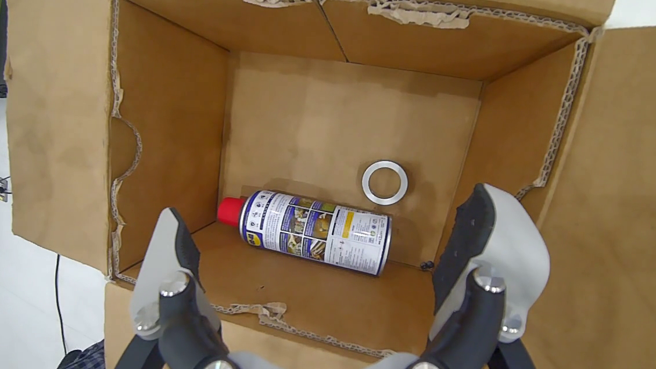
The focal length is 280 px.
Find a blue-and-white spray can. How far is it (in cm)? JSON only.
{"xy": [314, 232], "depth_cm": 27.9}
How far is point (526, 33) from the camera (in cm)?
15.0
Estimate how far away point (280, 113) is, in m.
0.327
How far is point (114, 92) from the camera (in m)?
0.200
